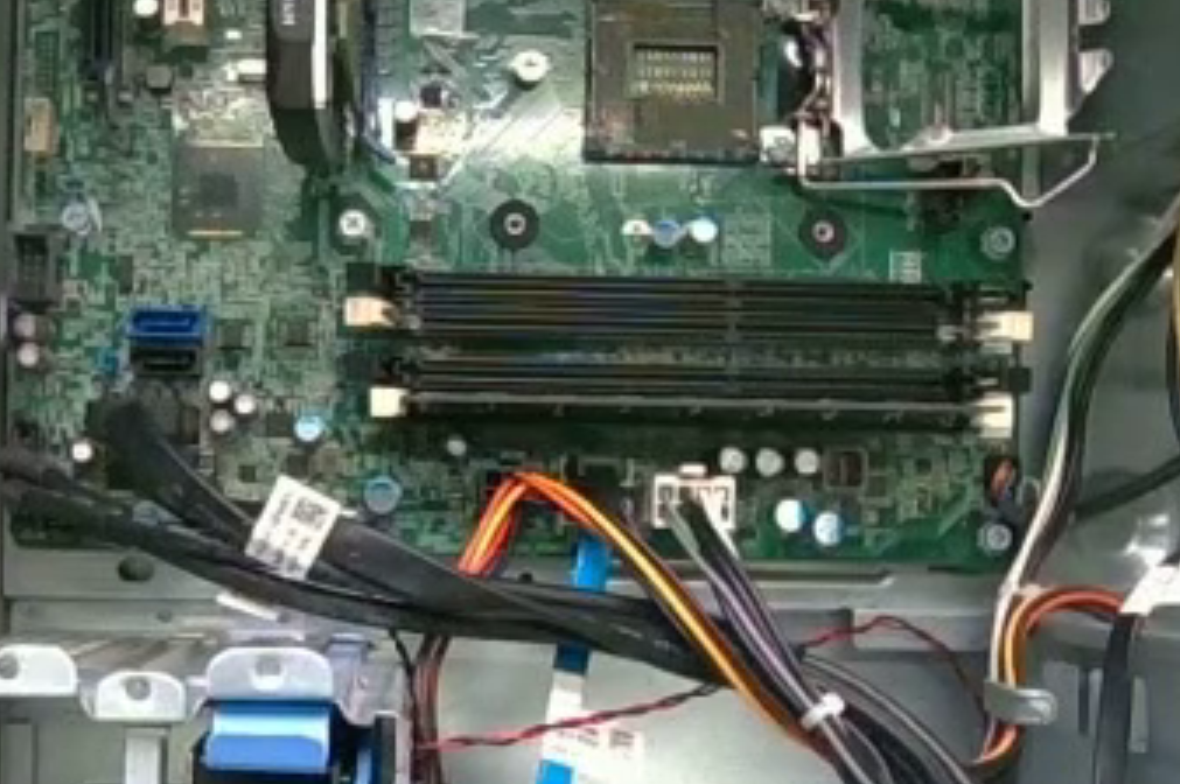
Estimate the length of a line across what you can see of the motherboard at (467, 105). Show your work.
Real size ≈ 24.1 cm
Edges: (19, 97), (1006, 115)
Apparent size = √((1006 - 19)² + (115 - 97)²) = 987 px
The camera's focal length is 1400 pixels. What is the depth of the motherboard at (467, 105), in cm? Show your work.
Distance = focal length × real size / apparent size = 1400 × 24.1 / 987 = 34.2 cm
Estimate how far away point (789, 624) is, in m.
0.349
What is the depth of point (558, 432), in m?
0.334
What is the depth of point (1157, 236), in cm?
33.0
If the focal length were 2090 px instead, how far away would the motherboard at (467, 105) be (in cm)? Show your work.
Distance = focal length × real size / apparent size = 2090 × 24.1 / 987 = 51.0 cm
